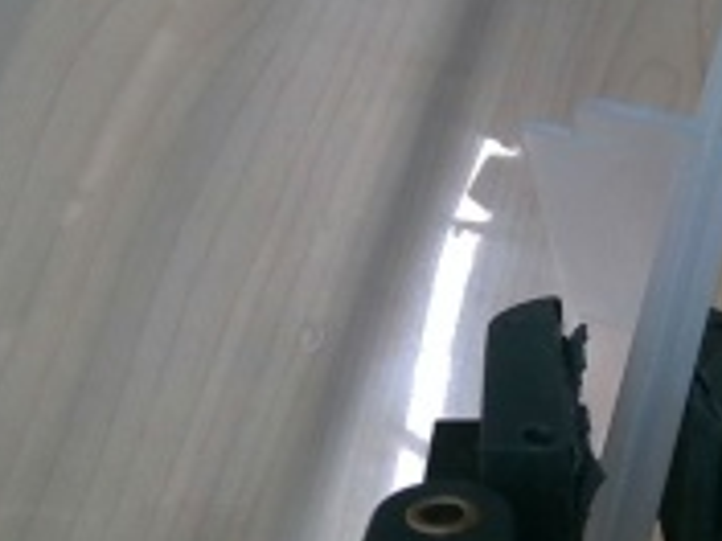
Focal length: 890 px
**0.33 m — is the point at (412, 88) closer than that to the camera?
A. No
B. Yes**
B

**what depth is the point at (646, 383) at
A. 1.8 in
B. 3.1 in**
B

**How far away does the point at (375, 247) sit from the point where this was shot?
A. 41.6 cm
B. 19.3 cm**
B

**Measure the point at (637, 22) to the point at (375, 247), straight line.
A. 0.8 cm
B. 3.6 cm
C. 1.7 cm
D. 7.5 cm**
D

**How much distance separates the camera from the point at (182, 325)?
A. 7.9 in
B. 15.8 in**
A

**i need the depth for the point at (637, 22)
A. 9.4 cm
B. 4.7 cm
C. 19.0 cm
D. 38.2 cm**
C

